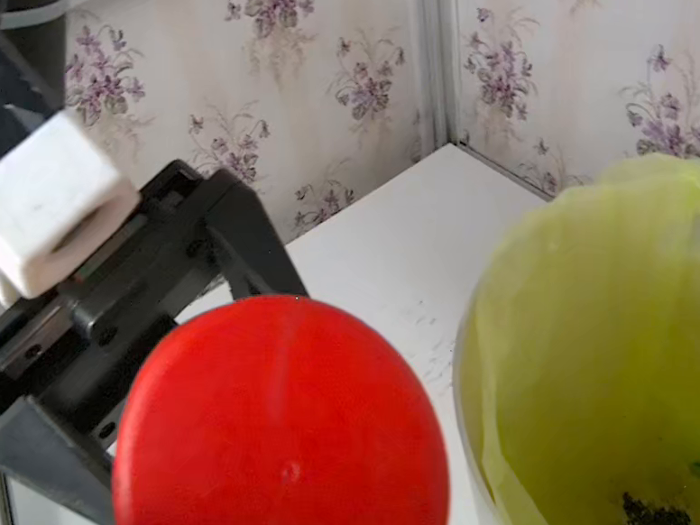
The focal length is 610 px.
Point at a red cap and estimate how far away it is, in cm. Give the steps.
Location: (282, 462)
Opposite edges: (113, 471), (447, 503)
Apparent size = √((447 − 113)² + (503 − 471)²) = 336 px
Actual size ≈ 6.2 cm
Depth = focal length × actual size / apparent size = 610 × 6.2 / 336 = 11.3 cm
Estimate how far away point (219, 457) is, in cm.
11.1
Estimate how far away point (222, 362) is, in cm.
11.5
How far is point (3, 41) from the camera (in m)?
0.137
